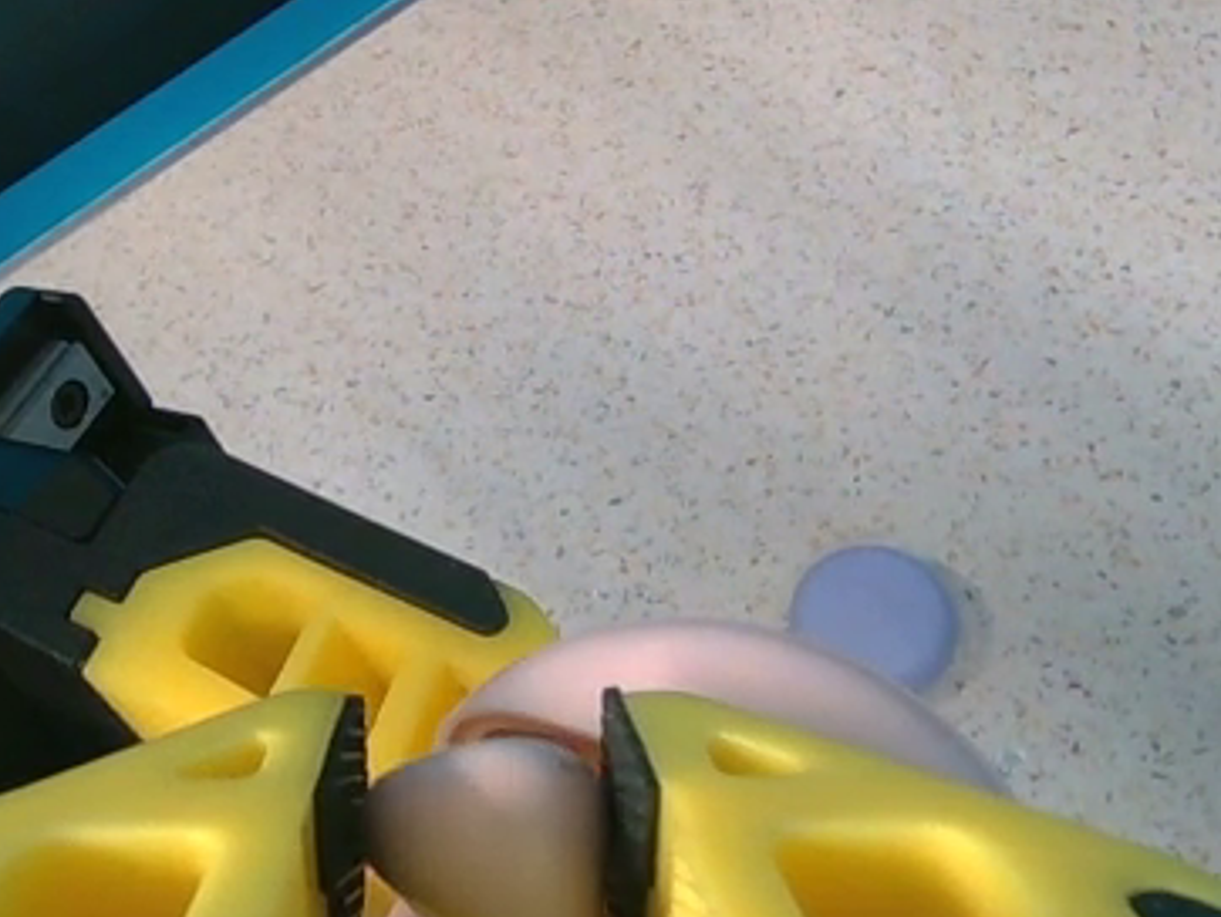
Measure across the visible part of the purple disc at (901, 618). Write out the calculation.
Physical size ≈ 4.7 cm
Edges: (808, 573), (957, 645)
Size in pixels = √((957 − 808)² + (645 − 573)²) = 165 px
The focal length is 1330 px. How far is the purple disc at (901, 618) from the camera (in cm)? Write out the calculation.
Depth = focal length × physical size / size in pixels = 1330 × 4.7 / 165 = 37.9 cm
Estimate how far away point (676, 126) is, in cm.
58.7
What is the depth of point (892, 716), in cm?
9.5
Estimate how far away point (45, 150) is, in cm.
72.1
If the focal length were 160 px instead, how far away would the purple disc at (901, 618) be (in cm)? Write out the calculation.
Depth = focal length × physical size / size in pixels = 160 × 4.7 / 165 = 4.6 cm
